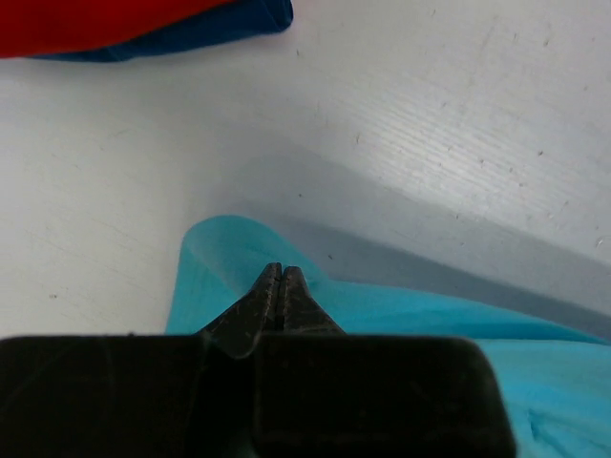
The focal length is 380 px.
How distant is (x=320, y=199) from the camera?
9.94 inches

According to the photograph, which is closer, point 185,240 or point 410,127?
point 410,127

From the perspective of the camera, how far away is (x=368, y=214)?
25.0cm

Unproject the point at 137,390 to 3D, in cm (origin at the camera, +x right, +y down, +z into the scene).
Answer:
(-1.4, 1.4, 3.2)

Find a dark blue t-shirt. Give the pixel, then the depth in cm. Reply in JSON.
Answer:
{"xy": [191, 34], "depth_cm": 19.4}

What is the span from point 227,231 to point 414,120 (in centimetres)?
14.5

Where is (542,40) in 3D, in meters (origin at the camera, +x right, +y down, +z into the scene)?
(0.140, -0.110, 0.213)

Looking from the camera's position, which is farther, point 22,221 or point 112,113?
point 22,221

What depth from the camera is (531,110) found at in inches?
8.73

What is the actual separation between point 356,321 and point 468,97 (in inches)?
5.92

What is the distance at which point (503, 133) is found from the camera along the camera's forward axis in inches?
8.94

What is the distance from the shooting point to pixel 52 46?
0.573 ft

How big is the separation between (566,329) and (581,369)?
0.075ft

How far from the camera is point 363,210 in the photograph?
25.0 cm

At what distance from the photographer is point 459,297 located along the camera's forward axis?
254 millimetres

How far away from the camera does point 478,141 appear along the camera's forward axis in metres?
0.23

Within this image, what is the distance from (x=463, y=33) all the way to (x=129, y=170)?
23.4 cm

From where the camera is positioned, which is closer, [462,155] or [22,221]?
[462,155]
